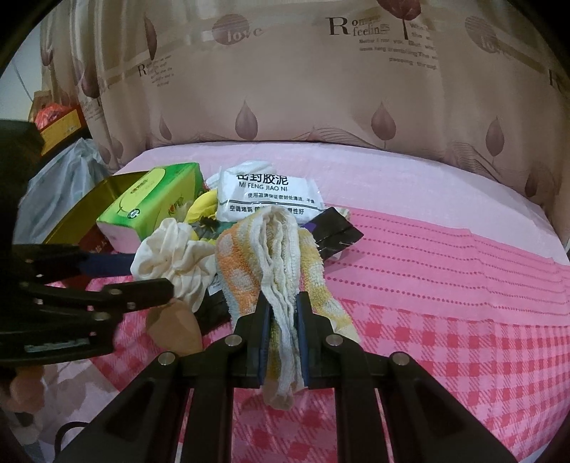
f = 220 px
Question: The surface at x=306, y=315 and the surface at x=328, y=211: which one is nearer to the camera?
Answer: The surface at x=306, y=315

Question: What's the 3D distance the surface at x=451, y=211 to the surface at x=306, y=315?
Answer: 0.291 meters

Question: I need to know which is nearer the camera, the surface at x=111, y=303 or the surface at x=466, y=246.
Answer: The surface at x=111, y=303

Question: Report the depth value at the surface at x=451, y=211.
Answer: 0.252 meters

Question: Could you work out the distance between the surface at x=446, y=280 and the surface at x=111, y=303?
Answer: 0.277 meters

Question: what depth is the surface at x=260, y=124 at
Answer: 0.427 meters

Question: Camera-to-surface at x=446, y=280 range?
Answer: 0.178 meters

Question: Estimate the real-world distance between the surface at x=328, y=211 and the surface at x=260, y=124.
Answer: 0.317 meters

